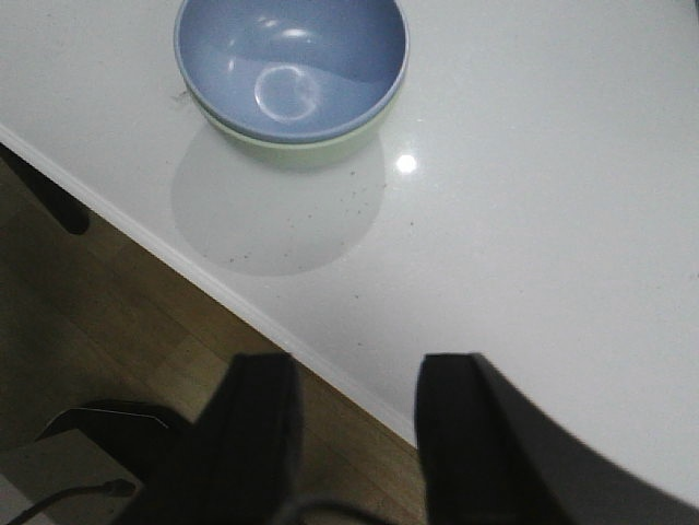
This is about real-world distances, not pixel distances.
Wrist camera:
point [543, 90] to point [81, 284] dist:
107 centimetres.
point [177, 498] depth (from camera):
7 centimetres.
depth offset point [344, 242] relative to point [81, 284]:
-83 centimetres.
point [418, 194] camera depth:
36 centimetres.
